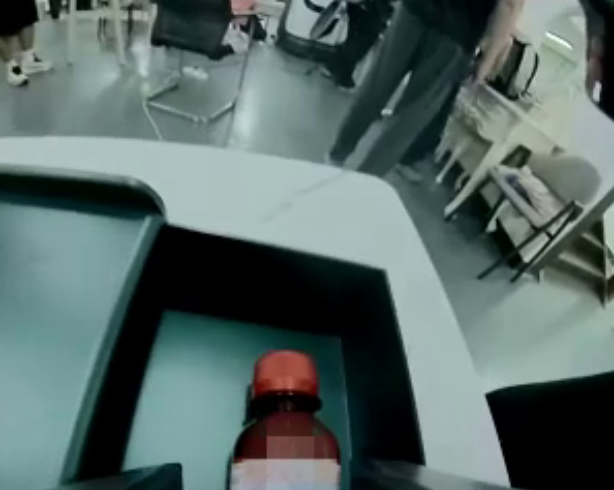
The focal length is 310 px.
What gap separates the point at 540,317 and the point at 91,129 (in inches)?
113.21

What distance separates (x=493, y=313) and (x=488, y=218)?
706 mm

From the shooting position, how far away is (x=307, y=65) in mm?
3439

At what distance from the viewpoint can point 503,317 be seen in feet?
5.194

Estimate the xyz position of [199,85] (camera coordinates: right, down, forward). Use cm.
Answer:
(-77.0, -122.9, 223.8)

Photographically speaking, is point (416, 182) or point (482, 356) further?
point (416, 182)

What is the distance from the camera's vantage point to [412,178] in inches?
87.05

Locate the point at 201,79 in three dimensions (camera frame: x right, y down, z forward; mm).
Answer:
(-786, -1332, 2331)

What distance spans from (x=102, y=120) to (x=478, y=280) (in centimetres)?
236.9

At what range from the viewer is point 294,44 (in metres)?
3.547

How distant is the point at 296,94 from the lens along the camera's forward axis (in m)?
2.669

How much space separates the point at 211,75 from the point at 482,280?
8.103 feet

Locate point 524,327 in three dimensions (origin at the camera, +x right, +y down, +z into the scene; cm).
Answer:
(125.0, 41.5, 159.1)

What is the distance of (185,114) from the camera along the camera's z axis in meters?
1.848

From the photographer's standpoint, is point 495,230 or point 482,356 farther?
point 495,230

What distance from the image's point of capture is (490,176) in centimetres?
174.7

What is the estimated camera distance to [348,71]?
3.014 m

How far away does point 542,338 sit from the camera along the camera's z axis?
159.5 centimetres

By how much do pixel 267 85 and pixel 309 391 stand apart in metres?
2.901

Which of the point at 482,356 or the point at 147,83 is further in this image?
the point at 147,83

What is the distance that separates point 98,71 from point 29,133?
106.2 centimetres
